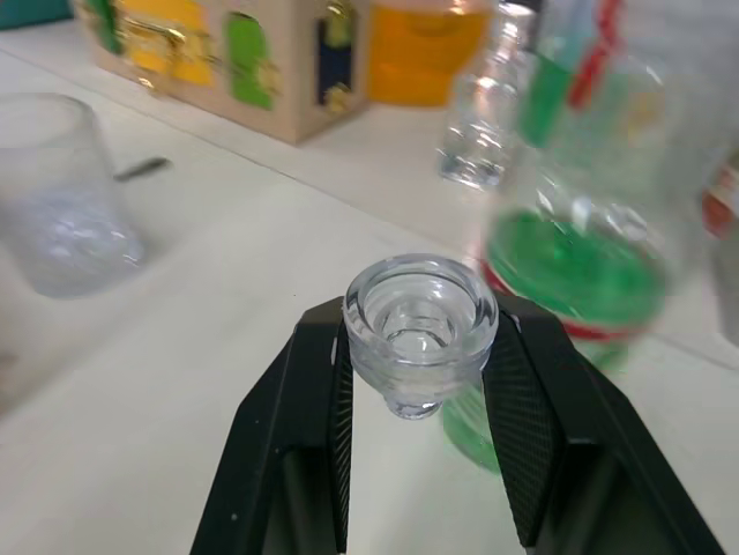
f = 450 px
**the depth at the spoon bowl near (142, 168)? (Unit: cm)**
Approx. 36.8 centimetres.

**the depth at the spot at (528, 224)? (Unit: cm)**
Approx. 14.4 centimetres.

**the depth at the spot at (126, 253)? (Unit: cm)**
Approx. 27.7 centimetres.

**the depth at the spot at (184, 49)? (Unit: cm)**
Approx. 41.6 centimetres.

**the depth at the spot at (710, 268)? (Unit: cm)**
Approx. 30.3 centimetres.

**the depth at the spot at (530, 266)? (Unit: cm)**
Approx. 14.1 centimetres.

